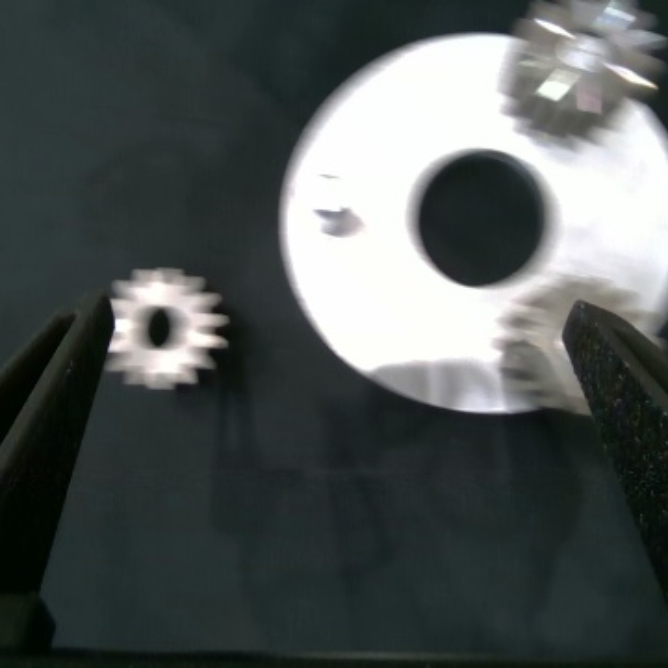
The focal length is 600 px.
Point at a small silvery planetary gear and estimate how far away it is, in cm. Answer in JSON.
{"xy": [164, 364], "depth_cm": 20.5}
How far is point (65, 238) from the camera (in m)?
0.24
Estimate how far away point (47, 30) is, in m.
0.25
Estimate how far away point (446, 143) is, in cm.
21.6
